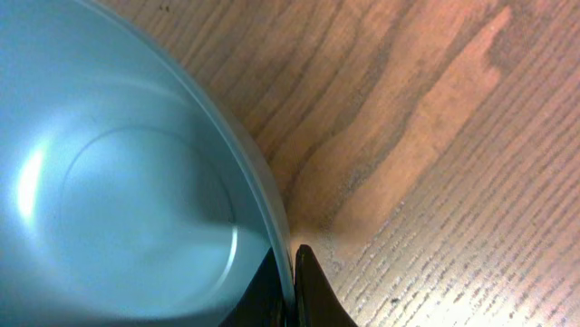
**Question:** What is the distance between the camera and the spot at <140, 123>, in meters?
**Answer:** around 0.121 m

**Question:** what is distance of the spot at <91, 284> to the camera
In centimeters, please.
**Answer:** around 13.3 cm

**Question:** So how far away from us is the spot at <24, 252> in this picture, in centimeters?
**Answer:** around 13.2 cm

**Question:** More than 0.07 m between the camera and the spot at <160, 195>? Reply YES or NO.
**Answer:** YES

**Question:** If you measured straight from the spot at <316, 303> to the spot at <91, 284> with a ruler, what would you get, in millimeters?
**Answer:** around 121 mm

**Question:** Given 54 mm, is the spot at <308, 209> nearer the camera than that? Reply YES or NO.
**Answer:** NO

